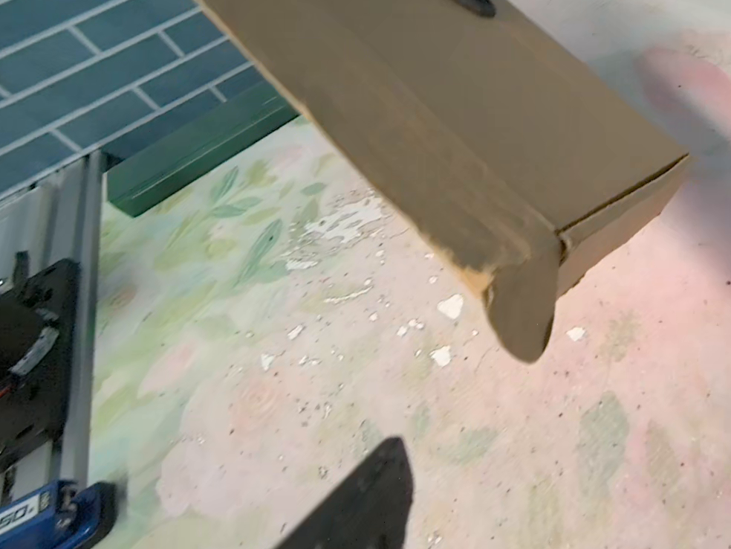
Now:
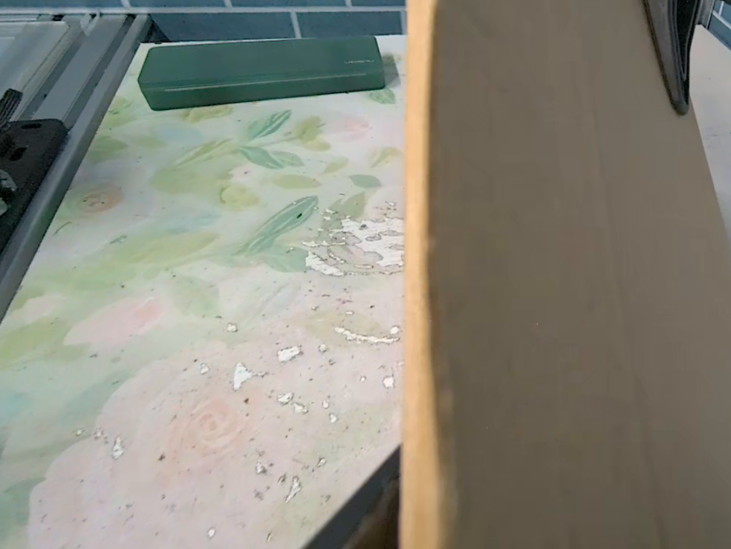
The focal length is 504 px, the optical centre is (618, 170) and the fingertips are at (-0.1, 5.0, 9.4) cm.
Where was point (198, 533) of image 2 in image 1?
[272, 461]
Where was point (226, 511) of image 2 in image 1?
[286, 442]
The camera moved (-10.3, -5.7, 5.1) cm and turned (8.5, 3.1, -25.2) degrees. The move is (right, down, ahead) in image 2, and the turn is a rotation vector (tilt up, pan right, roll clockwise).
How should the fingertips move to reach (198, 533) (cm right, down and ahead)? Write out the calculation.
In image 1: (272, 461)
Lens distortion: small
With the camera's turn undone = (272, 461) rotated by (-8.5, -3.1, 25.2) degrees = (78, 372)
Shift in y = 372 - 533 = -161 px
Pixels from centre = 372 - 170 = 202 px
Depth = (focal length * move down - pixels from centre * move ahead) / shift = (504 * (-5.7) - 202 * 5.1) / (-161) = (-2872.8 - 1030.2) / (-161) = -3903 / (-161) = 24.2 cm
Right of the camera ~ -20.3 cm
Down from the camera ~ 16.3 cm
From the fingertips = (right, down, depth) - fingertips = (-20.3, 16.3, 24.2) - (-0.1, 5.0, 9.4) = (-20.2, 11.3, 14.8) cm
Would the fingertips close on that exact spot? no
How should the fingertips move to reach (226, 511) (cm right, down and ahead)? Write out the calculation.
In image 1: (286, 442)
Lens distortion: small
With the camera's turn undone = (286, 442) rotated by (-8.5, -3.1, 25.2) degrees = (105, 358)
Shift in y = 358 - 511 = -153 px
Pixels from centre = 358 - 170 = 188 px
Depth = (focal length * move down - pixels from centre * move ahead) / shift = (504 * (-5.7) - 188 * 5.1) / (-153) = (-2872.8 - 958.8) / (-153) = -3831.6 / (-153) = 25.0 cm
Right of the camera ~ -19.6 cm
Down from the camera ~ 15.8 cm
From the fingertips = (right, down, depth) - fingertips = (-19.6, 15.8, 25.0) - (-0.1, 5.0, 9.4) = (-19.5, 10.8, 15.6) cm
Would the fingertips close on that exact spot? no
